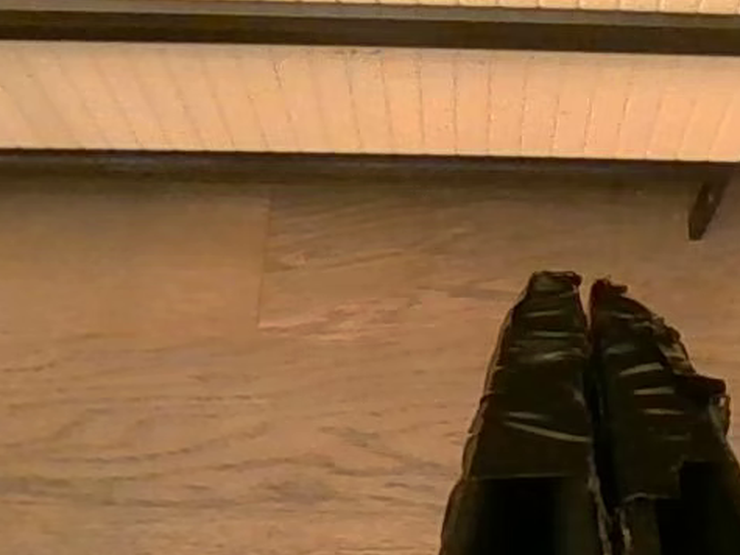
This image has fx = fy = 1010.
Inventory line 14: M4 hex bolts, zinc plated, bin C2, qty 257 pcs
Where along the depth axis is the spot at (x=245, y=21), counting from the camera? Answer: 54.6 centimeters
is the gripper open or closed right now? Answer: It looks closed or almost closed, with just a thin gap between the fingers.
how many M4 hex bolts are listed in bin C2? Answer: 257 pcs
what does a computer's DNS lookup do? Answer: It turns a domain name into an IP address the computer can connect to.
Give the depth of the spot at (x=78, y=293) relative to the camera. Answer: 80.6 centimeters
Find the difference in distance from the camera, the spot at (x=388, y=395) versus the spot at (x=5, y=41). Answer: 13.8 centimeters
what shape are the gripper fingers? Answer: They're long and taper toward the tips.
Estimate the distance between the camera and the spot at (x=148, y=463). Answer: 73.7 centimeters
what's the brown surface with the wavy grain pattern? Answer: wood-look surface
